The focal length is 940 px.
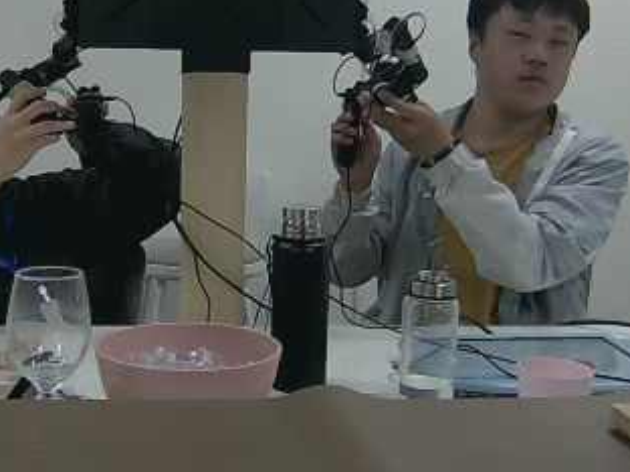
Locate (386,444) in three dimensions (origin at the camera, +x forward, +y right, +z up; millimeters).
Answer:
(707, 51, -153)

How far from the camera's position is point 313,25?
135.1cm

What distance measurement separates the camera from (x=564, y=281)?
153.9 cm

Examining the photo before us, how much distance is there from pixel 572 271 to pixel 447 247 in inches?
9.56

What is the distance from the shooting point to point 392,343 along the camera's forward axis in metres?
1.425

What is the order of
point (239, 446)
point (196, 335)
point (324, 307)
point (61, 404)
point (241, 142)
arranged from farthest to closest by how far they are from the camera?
1. point (241, 142)
2. point (324, 307)
3. point (196, 335)
4. point (61, 404)
5. point (239, 446)

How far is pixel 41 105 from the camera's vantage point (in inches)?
52.71

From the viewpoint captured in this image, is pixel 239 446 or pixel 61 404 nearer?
pixel 239 446

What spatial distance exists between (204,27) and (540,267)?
0.636 meters

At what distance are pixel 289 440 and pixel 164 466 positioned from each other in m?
0.106

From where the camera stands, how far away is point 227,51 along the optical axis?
1.338 metres

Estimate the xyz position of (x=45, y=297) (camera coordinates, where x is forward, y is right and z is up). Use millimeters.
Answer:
(813, -238, -55)

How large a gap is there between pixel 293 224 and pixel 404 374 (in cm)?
22.7

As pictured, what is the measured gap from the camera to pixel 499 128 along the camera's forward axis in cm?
167.4

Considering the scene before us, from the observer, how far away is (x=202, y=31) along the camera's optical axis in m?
1.328

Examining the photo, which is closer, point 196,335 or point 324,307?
point 196,335

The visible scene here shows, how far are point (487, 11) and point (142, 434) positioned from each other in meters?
1.110

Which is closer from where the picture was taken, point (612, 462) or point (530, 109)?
point (612, 462)

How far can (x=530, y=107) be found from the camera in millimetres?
1607

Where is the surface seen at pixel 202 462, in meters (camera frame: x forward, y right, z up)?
(0.652, -0.078, -0.157)

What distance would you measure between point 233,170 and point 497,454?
74.4 centimetres

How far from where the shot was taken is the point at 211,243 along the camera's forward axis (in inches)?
53.48

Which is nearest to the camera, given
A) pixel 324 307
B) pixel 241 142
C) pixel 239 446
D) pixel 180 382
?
pixel 239 446
